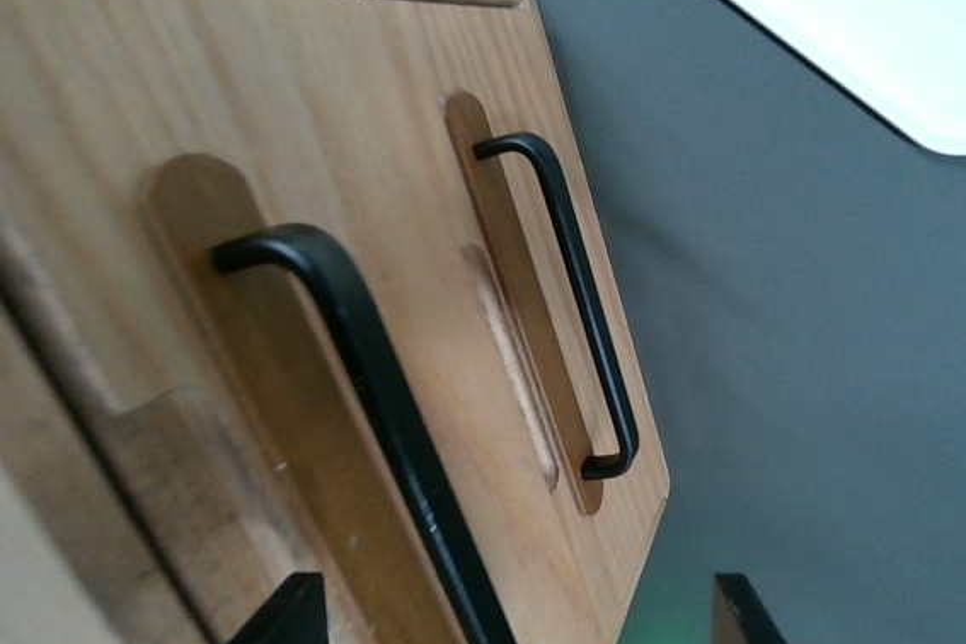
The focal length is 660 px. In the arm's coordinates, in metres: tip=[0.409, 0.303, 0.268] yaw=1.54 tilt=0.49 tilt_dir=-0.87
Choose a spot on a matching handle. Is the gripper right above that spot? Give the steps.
Matching handle: pixel (583, 297)
Spot straight below the gripper: (712, 254)
Error right in the picture ≈ -0.035 m
Error up in the picture ≈ 0.016 m (measured in the arm's xy plane; from this camera angle, the point appears below the landing spot)
Picture right, in the arm's axes = (cos(yaw), sin(yaw)) = (cos(1.54), sin(1.54)) = (0.031, 1.000)
Picture up, in the arm's axes = (-sin(yaw), cos(yaw)) = (-1.000, 0.031)
Move = error right × picture right + error up × picture up = -0.035 × (0.031, 1.000) + 0.016 × (-1.000, 0.031) = (-0.017, -0.035) m
Target = tip + move = (0.409, 0.303) + (-0.017, -0.035) = (0.392, 0.268) m
Length of the move = √((-0.017)² + (-0.035)²) = 0.039 m
Lined up (within 0.02 m)? 0.039 ≥ 0.02, so no
